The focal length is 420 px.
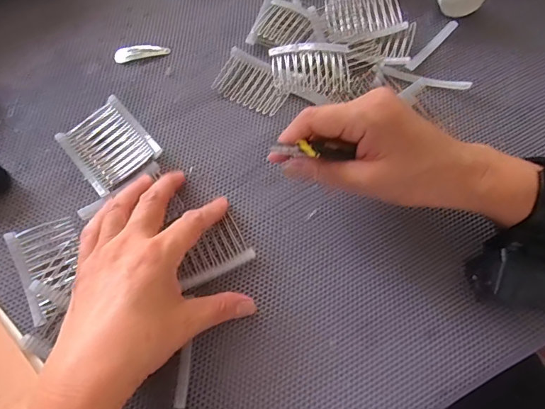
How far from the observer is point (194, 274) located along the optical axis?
0.29 m

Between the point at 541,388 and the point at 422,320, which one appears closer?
the point at 422,320

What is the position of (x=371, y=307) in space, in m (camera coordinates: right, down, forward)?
(0.071, 0.074, 0.312)

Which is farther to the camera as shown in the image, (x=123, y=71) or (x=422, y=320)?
(x=123, y=71)

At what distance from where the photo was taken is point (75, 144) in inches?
12.40

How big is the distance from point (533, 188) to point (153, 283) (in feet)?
0.75

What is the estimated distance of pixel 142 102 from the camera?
1.110ft

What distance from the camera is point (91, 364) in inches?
7.94

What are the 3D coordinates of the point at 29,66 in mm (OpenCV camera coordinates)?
(-212, -121, 350)

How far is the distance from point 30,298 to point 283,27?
294 mm

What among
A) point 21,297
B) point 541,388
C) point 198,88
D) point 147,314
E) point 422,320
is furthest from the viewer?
point 541,388

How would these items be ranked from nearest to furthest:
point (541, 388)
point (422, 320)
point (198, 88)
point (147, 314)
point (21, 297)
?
point (147, 314) → point (21, 297) → point (422, 320) → point (198, 88) → point (541, 388)

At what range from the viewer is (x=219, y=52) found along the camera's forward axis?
14.20 inches

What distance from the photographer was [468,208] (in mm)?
262

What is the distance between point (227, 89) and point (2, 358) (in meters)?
0.25

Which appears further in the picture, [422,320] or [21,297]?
[422,320]

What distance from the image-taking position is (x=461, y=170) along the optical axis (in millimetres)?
254

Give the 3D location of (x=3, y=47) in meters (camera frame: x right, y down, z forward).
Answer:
(-0.241, -0.140, 0.357)

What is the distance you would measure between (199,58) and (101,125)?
10.3cm

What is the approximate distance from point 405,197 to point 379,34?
7.08 inches

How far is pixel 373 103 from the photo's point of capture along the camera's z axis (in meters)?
0.25

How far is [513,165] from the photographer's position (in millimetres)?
266

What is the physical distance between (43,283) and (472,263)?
282 mm
